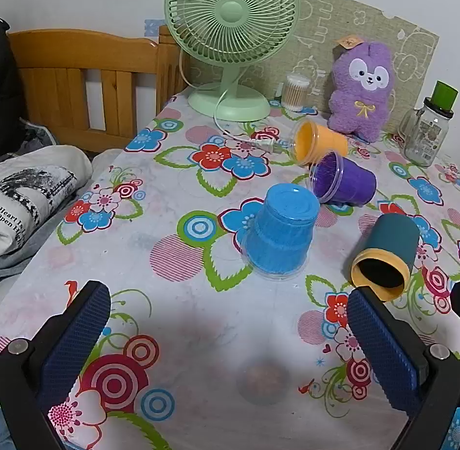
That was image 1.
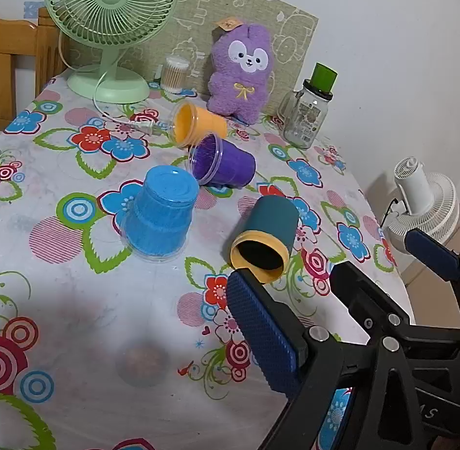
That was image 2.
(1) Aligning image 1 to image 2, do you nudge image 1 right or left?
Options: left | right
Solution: left
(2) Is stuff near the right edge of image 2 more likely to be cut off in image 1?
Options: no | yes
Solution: yes
